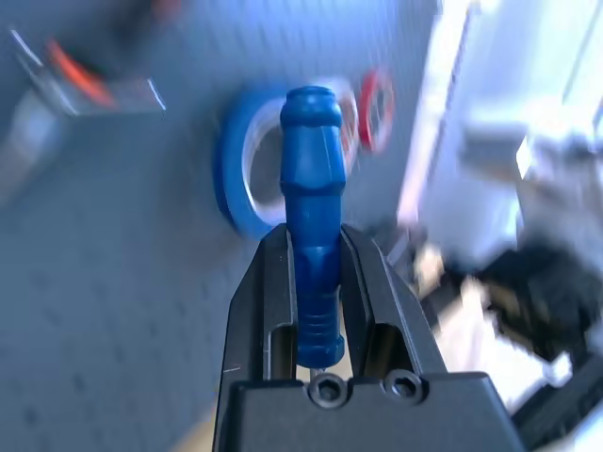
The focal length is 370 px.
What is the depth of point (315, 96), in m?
0.114
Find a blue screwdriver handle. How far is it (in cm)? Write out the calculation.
Location: (313, 171)
Endpoints: (312, 87), (315, 367)
Span in the image = √((315 − 312)² + (367 − 87)²) = 280 px
Real span ≈ 9.4 cm
Depth = focal length × real span / span in the image = 370 × 9.4 / 280 = 12.4 cm
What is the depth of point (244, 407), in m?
0.059
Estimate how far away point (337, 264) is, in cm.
12.4
